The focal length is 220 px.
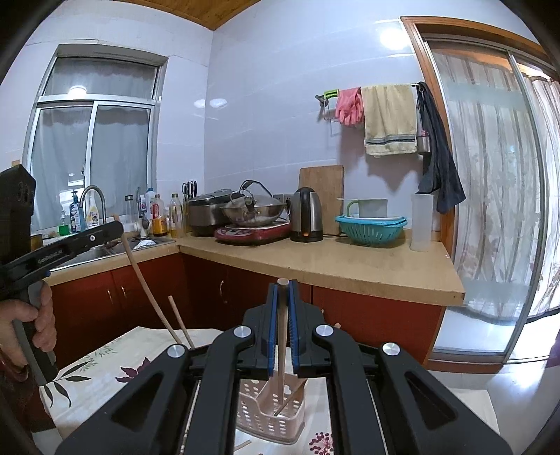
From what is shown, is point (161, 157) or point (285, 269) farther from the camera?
point (161, 157)

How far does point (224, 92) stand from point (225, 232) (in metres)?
1.276

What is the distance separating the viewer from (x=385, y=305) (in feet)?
1.542

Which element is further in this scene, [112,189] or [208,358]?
[112,189]

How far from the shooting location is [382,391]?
54mm

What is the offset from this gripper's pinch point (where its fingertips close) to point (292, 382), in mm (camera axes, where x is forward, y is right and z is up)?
(131, 15, -176)

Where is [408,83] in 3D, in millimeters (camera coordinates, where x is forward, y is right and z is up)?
(680, 591, 712)

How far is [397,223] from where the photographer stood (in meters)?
0.717

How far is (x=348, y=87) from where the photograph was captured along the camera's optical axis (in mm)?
907

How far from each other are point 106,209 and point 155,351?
131.6cm

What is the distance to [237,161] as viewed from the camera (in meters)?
1.445

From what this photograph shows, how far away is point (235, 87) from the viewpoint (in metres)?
1.354

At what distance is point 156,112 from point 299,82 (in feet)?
3.706

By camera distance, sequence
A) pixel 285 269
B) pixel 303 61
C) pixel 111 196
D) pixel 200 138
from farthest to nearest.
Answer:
pixel 200 138 > pixel 111 196 > pixel 303 61 > pixel 285 269

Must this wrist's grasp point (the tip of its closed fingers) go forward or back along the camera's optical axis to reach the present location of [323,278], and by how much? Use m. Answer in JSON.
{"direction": "forward", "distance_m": 0.416}

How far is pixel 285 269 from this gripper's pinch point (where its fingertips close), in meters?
0.489

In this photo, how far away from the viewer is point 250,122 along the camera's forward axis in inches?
52.06

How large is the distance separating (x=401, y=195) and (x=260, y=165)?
86.7cm

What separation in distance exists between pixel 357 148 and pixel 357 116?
178 mm

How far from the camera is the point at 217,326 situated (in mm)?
925

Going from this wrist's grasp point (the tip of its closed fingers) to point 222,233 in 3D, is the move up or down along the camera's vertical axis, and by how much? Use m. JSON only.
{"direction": "up", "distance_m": 0.050}

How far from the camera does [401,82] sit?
739mm

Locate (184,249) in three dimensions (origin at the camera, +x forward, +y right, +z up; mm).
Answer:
(955, -468, -63)

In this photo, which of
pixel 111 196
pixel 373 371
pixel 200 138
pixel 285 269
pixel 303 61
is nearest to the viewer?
pixel 373 371

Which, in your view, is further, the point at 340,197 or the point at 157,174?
the point at 157,174

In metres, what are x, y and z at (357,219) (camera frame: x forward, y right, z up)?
(0.772, 0.283, 0.062)

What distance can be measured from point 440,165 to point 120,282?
4.719 feet
